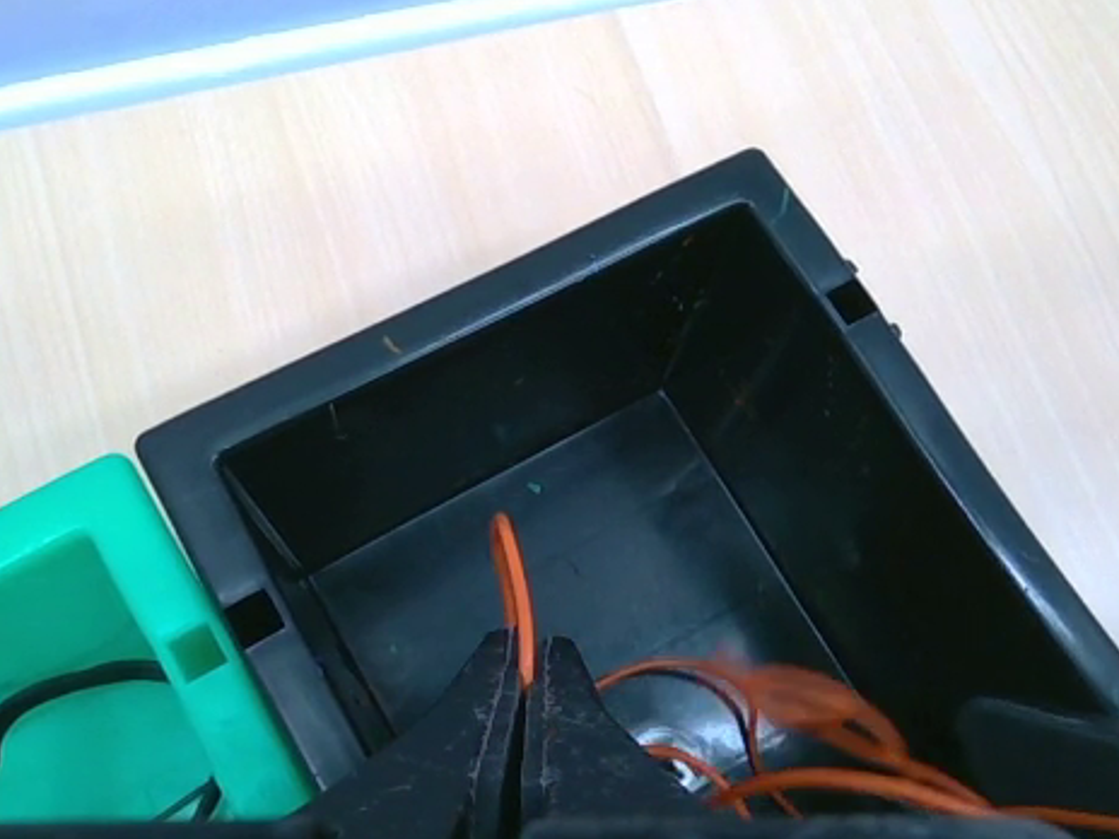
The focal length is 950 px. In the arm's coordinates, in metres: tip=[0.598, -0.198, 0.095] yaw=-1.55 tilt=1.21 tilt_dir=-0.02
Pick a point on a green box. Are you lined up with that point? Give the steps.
Green box: pixel (66, 582)
Where the gripper would land if it went straight down: (515, 714)
Offset right in the image: about -0.074 m
Offset up in the image: about 0.012 m
Image right, in the arm's axes = (cos(yaw), sin(yaw)) = (cos(-1.55), sin(-1.55)) = (0.021, -1.000)
Image up, in the arm's axes = (-sin(yaw), cos(yaw)) = (1.000, 0.021)
Move = offset right * image right + offset up * image up = -0.074 * (0.021, -1.000) + 0.012 * (1.000, 0.021) = (0.010, 0.074) m
Target = tip + move = (0.598, -0.198) + (0.010, 0.074) = (0.608, -0.124) m
Distance to move = sqrt(0.010^2 + 0.074^2) = 0.075 m
Lined up (within 0.02 m)? 0.075 >= 0.02, so no
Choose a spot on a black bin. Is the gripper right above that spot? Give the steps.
Black bin: pixel (719, 452)
Where the gripper would land if it went straight down: (515, 714)
Offset right in the image: about 0.048 m
Offset up in the image: about 0.061 m
Image right, in the arm's axes = (cos(yaw), sin(yaw)) = (cos(-1.55), sin(-1.55)) = (0.021, -1.000)
Image up, in the arm's axes = (-sin(yaw), cos(yaw)) = (1.000, 0.021)
Move = offset right * image right + offset up * image up = 0.048 * (0.021, -1.000) + 0.061 * (1.000, 0.021) = (0.062, -0.047) m
Target = tip + move = (0.598, -0.198) + (0.062, -0.047) = (0.660, -0.245) m
Distance to move = sqrt(0.062^2 + (-0.047)^2) = 0.078 m
Lined up (within 0.02 m)? 0.078 >= 0.02, so no
